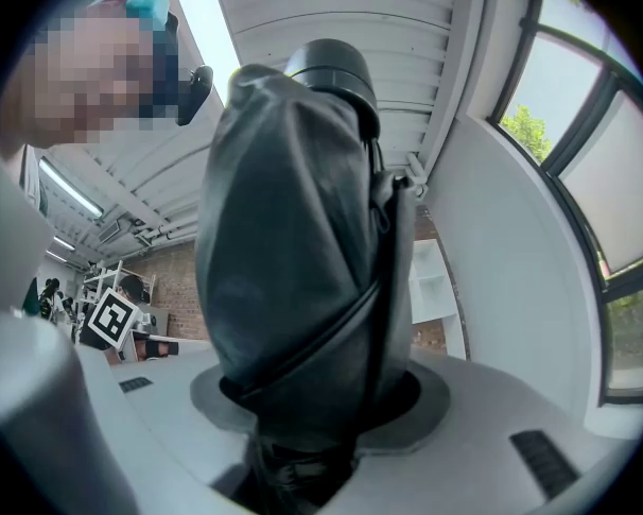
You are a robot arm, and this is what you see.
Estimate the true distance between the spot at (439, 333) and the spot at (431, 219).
around 125 cm
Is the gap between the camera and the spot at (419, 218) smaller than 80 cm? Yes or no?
no
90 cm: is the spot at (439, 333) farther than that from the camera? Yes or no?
yes
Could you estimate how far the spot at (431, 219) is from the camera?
around 162 cm
